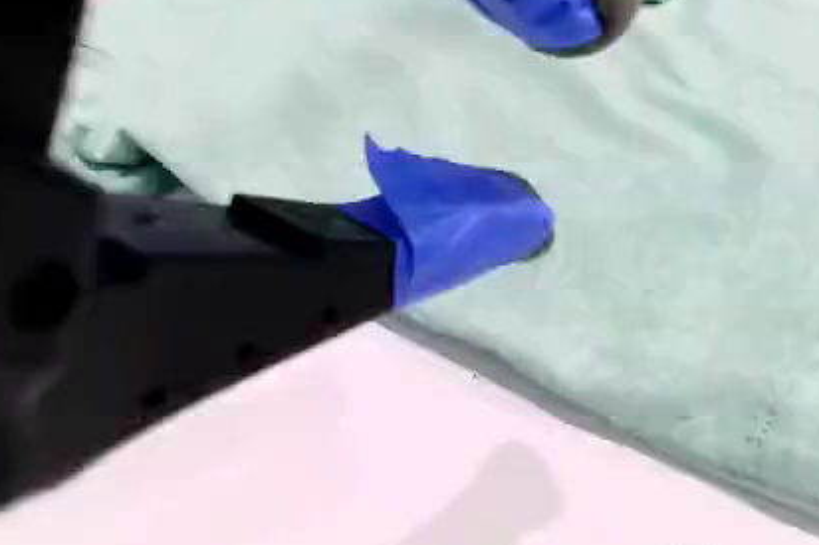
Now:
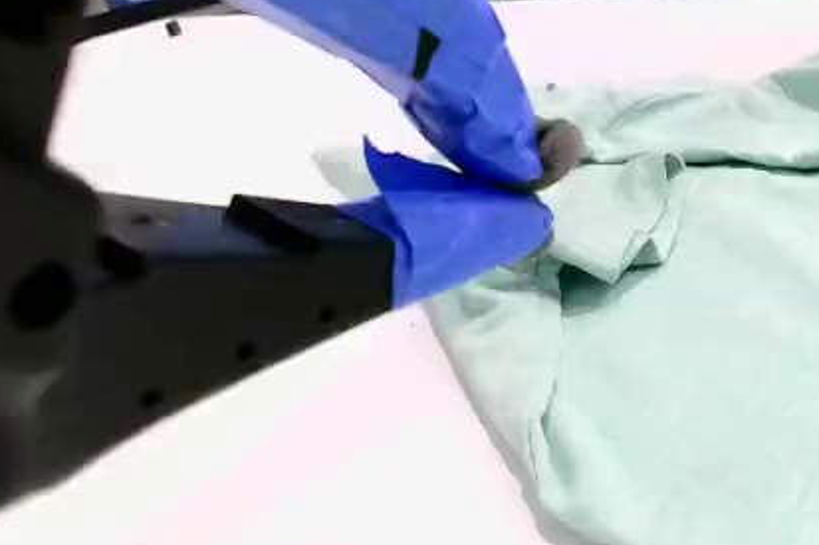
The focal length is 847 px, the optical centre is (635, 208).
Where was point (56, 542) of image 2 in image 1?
out of view
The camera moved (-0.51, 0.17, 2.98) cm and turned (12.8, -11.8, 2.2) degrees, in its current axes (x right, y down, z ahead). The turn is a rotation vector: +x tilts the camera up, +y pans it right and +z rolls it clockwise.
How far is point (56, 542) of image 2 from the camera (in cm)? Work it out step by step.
In image 1: out of view, so can't triangulate
Estimated depth ~ 17.3 cm
